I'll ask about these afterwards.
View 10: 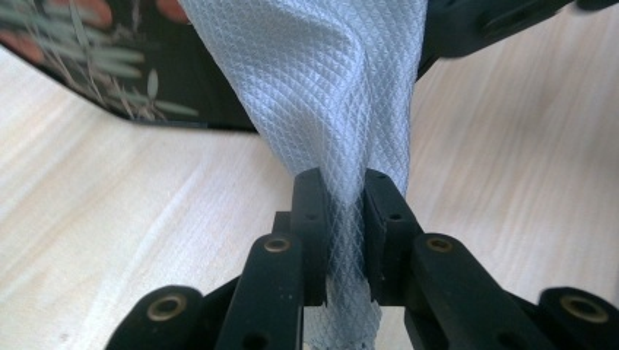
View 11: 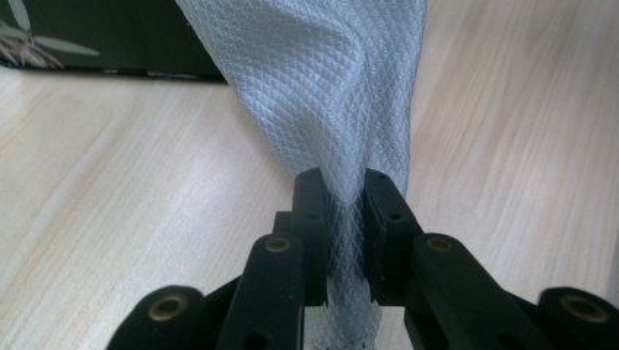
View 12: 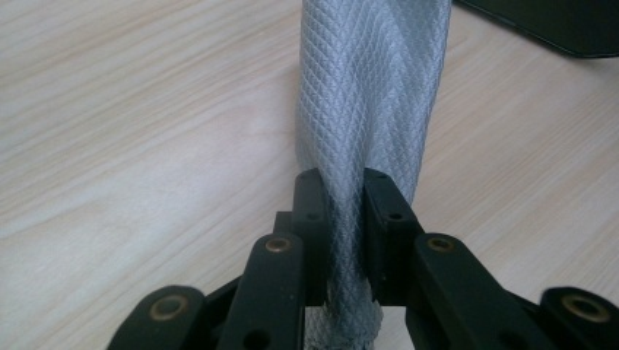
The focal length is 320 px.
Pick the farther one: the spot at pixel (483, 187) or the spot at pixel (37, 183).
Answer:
The spot at pixel (483, 187).
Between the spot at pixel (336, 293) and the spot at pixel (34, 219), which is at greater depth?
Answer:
Farther: the spot at pixel (34, 219)
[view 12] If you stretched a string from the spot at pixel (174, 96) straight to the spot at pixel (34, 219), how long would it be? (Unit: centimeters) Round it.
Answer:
My estimate is 8 centimeters.
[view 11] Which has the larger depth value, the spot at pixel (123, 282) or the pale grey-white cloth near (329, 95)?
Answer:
The spot at pixel (123, 282), by depth.
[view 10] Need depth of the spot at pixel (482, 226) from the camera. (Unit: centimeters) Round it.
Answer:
Close to 18 centimeters.
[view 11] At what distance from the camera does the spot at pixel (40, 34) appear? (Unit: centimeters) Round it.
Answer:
About 12 centimeters.
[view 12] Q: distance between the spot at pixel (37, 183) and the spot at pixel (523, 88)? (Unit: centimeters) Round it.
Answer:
approx 24 centimeters
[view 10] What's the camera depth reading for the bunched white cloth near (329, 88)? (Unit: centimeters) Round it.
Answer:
Looks like 8 centimeters.
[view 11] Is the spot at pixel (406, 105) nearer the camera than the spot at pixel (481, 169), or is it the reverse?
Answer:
The spot at pixel (406, 105), I think.
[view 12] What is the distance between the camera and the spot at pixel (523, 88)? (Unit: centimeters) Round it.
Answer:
Estimated at 18 centimeters.
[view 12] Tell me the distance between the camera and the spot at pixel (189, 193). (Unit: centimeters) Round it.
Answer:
Close to 14 centimeters.
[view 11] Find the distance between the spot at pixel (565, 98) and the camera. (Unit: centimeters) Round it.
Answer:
The camera is 17 centimeters from the spot at pixel (565, 98).
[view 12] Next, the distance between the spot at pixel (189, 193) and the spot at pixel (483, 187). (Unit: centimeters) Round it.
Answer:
The distance is about 14 centimeters.
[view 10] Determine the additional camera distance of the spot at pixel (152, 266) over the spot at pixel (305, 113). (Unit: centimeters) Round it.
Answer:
7 centimeters more distance.
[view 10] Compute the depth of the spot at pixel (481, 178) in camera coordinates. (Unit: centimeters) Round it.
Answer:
Depth: 18 centimeters.
